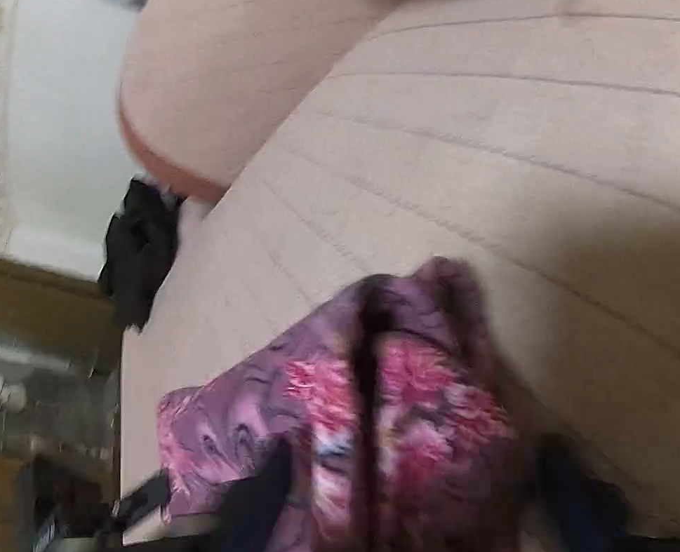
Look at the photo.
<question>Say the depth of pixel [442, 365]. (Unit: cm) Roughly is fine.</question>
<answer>10 centimeters</answer>
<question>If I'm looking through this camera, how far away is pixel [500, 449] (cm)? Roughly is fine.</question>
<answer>9 centimeters</answer>
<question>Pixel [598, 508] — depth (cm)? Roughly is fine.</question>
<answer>6 centimeters</answer>
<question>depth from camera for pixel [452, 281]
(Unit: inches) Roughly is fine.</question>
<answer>5 inches</answer>
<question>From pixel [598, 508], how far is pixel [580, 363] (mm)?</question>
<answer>38 millimeters</answer>
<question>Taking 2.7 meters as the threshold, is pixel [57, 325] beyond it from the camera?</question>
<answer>No</answer>
